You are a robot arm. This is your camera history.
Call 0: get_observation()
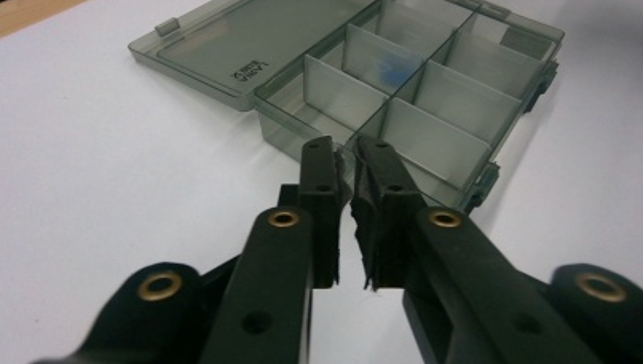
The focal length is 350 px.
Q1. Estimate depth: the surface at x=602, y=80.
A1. ~29.3 cm

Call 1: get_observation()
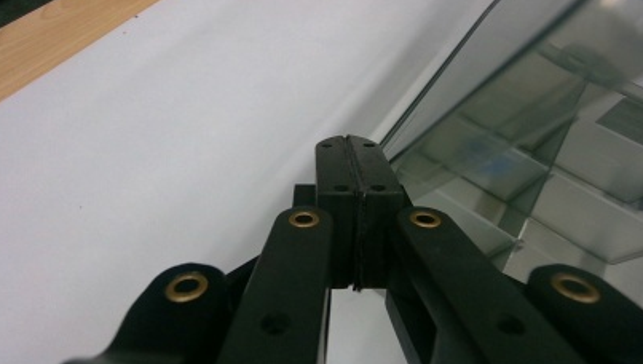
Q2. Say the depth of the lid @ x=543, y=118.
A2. ~21.3 cm

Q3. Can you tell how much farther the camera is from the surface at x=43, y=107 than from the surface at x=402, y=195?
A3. ~14.2 cm

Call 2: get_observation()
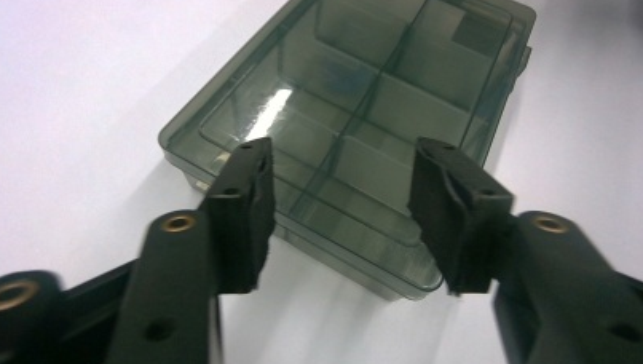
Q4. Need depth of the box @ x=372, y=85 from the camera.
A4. ~19.7 cm

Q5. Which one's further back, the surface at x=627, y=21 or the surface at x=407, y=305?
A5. the surface at x=627, y=21

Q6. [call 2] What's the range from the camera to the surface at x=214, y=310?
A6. ~6.0 cm

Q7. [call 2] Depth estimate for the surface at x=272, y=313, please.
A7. ~16.7 cm

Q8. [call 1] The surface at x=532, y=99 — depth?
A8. ~21.2 cm

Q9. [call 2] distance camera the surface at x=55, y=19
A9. ~23.5 cm

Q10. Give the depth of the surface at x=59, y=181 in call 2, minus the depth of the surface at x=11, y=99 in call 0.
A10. -6.2 cm

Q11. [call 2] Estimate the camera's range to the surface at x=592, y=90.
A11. ~26.7 cm

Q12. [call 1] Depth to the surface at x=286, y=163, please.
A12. ~22.1 cm

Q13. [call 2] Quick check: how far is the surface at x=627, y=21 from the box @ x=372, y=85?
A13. ~29.4 cm

